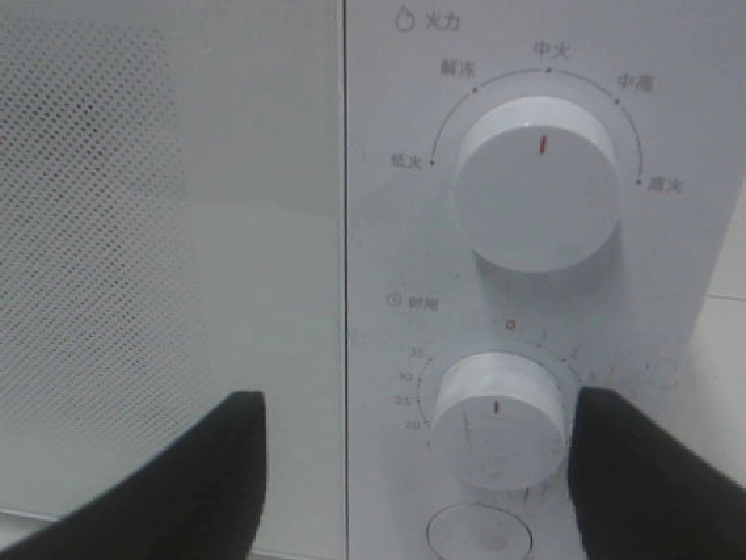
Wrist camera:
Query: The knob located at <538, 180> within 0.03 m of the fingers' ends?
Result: No.
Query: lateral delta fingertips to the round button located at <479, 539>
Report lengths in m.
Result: 0.022 m right.
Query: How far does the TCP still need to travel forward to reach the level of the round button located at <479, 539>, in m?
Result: Approx. 0.079 m.
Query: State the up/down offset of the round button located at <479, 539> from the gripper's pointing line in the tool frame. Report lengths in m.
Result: 0.099 m down.
